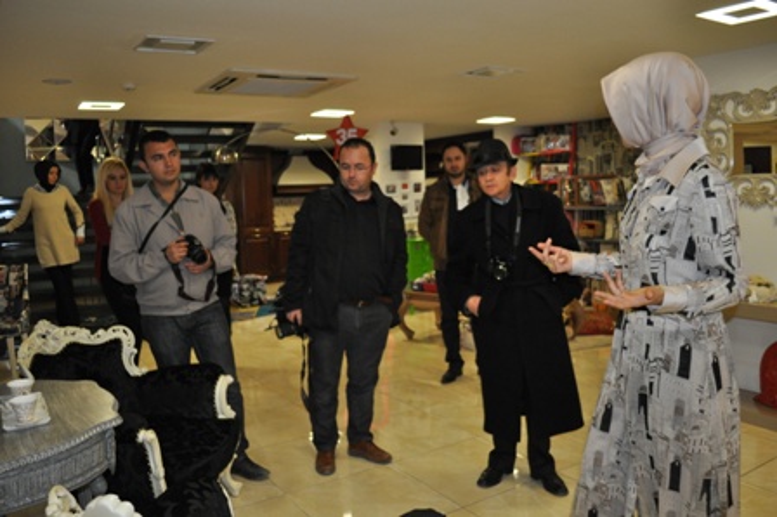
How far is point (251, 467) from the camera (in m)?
3.341
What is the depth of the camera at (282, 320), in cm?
342.0
